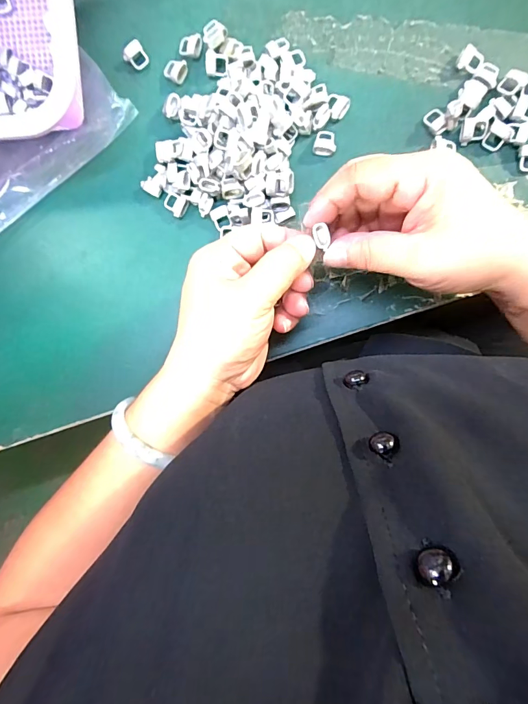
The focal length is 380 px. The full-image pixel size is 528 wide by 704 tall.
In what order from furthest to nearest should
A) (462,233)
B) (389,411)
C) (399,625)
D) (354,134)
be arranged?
(354,134) > (462,233) > (389,411) > (399,625)

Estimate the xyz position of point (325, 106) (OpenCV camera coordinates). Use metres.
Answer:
(0.043, -0.173, 0.270)

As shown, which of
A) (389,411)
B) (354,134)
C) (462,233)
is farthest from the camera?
(354,134)

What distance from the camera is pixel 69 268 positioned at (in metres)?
0.305

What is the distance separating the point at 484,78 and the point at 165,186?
0.769 feet

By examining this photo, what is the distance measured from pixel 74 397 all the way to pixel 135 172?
184 millimetres

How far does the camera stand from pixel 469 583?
0.104 m

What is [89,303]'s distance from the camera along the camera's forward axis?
305 millimetres

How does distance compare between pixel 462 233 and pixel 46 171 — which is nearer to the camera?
pixel 462 233

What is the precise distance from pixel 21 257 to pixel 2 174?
0.226ft

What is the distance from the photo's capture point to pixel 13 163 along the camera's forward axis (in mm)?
308

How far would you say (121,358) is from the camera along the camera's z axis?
0.305 metres

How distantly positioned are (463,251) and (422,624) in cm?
16.3

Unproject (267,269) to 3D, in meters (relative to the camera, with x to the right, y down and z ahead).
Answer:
(0.002, -0.046, 0.214)

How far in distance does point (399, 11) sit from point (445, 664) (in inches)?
14.54

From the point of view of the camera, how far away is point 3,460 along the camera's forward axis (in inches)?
47.83

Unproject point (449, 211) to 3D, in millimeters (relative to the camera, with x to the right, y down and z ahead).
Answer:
(90, -68, 185)

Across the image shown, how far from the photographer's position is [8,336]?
0.313 m

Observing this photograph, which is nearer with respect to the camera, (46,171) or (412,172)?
(412,172)

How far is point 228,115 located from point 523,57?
20.7cm

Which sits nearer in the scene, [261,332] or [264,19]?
[261,332]

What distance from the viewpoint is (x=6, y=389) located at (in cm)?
31.4

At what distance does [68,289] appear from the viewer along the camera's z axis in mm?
307
